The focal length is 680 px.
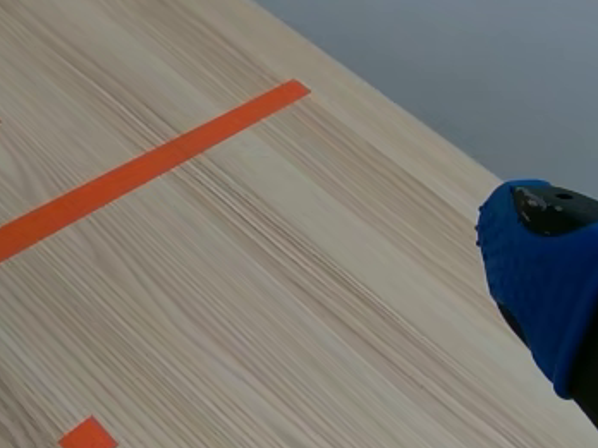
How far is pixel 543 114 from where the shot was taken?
1.20 metres

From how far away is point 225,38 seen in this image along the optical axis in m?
0.56

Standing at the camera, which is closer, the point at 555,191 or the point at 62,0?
the point at 555,191

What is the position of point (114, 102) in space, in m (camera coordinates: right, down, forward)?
(-0.130, -0.086, 0.462)

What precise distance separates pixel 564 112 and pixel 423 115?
248mm

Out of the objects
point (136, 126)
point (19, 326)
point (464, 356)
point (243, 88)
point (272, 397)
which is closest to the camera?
point (19, 326)

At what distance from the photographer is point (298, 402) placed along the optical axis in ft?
1.19

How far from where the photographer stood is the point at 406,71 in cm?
112.2

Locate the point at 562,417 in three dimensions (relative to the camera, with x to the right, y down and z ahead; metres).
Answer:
(0.159, 0.117, 0.421)

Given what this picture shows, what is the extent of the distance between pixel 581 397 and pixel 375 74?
3.513ft

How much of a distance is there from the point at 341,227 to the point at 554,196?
0.36 meters

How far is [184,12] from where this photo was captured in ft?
1.86

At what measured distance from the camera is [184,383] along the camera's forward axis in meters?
0.34

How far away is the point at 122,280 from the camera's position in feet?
1.22

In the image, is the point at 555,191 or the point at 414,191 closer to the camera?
the point at 555,191

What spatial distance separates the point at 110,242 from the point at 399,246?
197mm

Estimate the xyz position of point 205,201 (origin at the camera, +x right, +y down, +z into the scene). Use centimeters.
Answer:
(-6.1, -1.5, 43.2)

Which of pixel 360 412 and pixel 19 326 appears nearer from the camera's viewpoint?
pixel 19 326

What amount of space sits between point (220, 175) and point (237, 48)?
15.7 cm

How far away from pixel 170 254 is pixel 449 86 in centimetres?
86.4

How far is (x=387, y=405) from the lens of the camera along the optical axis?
1.251 ft

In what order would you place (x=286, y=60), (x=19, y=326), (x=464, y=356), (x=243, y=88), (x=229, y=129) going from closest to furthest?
(x=19, y=326) → (x=464, y=356) → (x=229, y=129) → (x=243, y=88) → (x=286, y=60)

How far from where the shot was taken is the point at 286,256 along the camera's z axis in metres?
0.43
